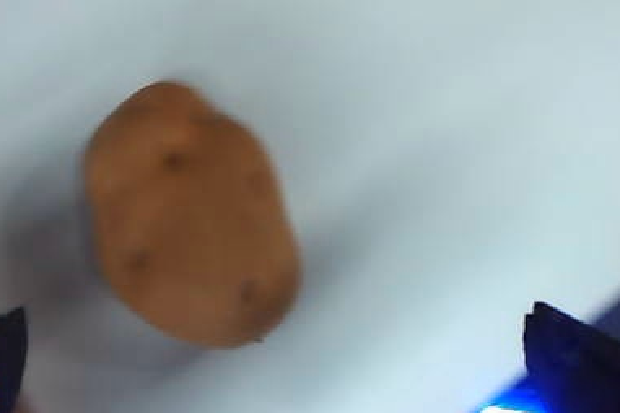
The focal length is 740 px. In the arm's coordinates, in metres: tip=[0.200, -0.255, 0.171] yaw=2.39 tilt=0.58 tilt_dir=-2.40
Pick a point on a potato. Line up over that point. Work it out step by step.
Potato: pixel (189, 212)
Spot straight below the gripper: (261, 337)
Offset right in the picture ≈ -0.022 m
Offset up in the picture ≈ 0.037 m
Picture right, in the arm's axes = (cos(yaw), sin(yaw)) = (cos(2.39), sin(2.39)) = (-0.731, 0.683)
Picture up, in the arm's axes = (-sin(yaw), cos(yaw)) = (-0.683, -0.731)
Move = offset right * picture right + offset up * picture up = -0.022 * (-0.731, 0.683) + 0.037 * (-0.683, -0.731) = (-0.009, -0.042) m
Goal = tip + move = (0.200, -0.255) + (-0.009, -0.042) = (0.191, -0.297) m
Length of the move = sqrt((-0.009)^2 + (-0.042)^2) = 0.043 m
Lined up before the move (within 0.02 m)? 0.043 >= 0.02, so no
